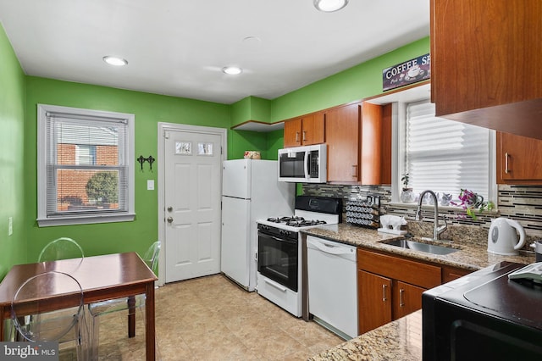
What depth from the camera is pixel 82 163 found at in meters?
3.41

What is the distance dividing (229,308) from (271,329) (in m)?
0.62

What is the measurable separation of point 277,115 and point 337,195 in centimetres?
130

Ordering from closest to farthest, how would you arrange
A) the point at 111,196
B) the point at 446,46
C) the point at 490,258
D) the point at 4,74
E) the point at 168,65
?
the point at 446,46 < the point at 490,258 < the point at 4,74 < the point at 168,65 < the point at 111,196

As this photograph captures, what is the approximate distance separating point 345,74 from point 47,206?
3.38 meters

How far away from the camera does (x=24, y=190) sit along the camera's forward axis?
3051mm

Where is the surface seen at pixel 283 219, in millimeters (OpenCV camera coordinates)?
(146, 460, 3617)

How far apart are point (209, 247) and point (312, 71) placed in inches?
105

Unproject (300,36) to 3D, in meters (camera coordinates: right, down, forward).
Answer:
(0.22, -1.09, 2.30)

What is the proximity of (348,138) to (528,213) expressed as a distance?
1453 mm

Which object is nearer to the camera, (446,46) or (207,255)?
(446,46)

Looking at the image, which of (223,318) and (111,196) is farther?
(111,196)

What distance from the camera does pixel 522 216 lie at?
2.05m

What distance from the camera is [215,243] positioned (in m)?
4.26

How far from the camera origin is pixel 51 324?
1.83 meters

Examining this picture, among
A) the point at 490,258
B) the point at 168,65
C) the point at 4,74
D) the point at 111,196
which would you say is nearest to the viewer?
the point at 490,258

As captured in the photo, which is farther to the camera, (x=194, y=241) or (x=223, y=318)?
(x=194, y=241)

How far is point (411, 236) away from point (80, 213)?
3.42 m

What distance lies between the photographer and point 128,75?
3.16 m

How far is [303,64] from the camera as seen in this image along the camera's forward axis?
285 centimetres

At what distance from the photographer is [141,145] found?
147 inches

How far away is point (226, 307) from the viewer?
3.25 meters

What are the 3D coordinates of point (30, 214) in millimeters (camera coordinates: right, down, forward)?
(-2481, 354, 3135)
